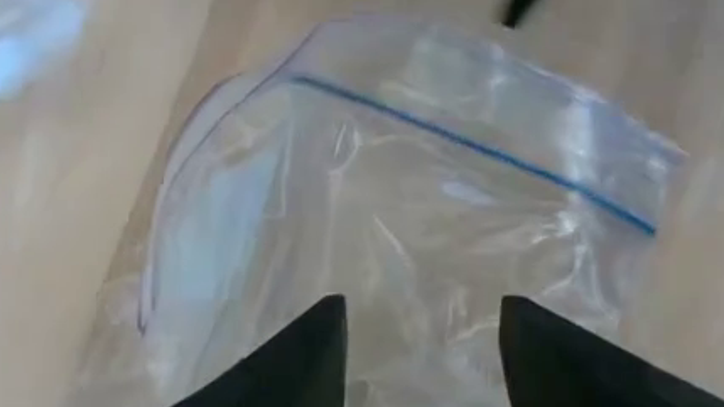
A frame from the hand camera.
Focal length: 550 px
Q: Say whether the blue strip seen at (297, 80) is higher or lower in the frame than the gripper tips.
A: higher
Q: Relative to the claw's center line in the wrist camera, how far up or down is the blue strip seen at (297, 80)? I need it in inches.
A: up 1.7
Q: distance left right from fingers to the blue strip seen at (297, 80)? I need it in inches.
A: left 1.0
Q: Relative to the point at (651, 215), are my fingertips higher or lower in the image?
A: lower
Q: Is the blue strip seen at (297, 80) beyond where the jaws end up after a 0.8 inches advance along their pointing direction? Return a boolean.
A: true
